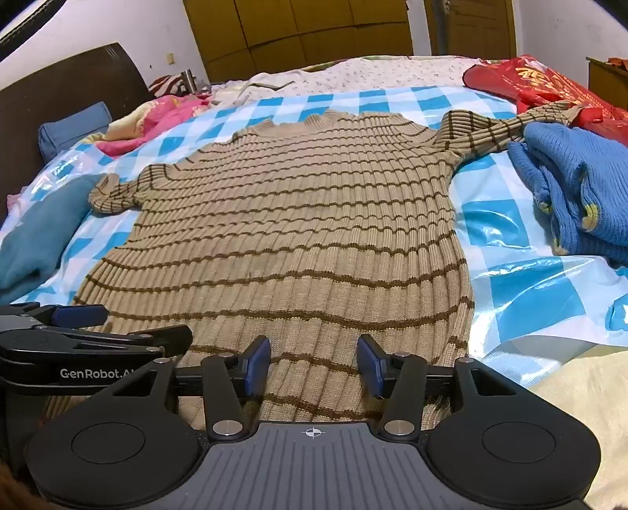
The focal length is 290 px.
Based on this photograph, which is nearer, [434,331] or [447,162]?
[434,331]

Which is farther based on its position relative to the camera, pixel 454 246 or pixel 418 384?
pixel 454 246

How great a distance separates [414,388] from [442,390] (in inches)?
0.86

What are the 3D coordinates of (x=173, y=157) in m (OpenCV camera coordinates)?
(-0.282, -0.227, 0.505)

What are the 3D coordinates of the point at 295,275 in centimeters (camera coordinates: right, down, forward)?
(-1.2, 0.3, 18.6)

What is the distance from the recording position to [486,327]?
0.475 ft

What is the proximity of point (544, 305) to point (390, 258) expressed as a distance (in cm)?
10.6

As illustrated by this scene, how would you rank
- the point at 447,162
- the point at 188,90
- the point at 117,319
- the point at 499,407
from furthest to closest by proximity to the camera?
the point at 188,90 > the point at 447,162 > the point at 117,319 > the point at 499,407

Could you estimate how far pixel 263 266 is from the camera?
0.20 m

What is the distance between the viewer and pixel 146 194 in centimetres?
35.4

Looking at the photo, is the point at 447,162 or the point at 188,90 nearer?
the point at 447,162

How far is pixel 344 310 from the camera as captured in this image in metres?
0.16

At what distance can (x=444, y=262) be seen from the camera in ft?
0.55

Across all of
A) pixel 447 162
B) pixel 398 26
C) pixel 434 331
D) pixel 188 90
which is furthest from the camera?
pixel 398 26

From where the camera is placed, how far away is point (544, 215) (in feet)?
0.64

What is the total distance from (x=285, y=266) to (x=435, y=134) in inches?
11.15

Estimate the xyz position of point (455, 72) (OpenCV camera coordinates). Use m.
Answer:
(0.417, -0.586, 0.644)

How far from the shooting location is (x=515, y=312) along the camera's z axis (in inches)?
5.59

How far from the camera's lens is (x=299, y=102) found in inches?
21.40

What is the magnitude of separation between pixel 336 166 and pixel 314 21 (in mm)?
2231

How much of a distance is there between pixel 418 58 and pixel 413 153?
962mm

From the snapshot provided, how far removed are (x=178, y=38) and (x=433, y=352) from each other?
2.58 metres

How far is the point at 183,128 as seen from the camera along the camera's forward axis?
22.89 inches
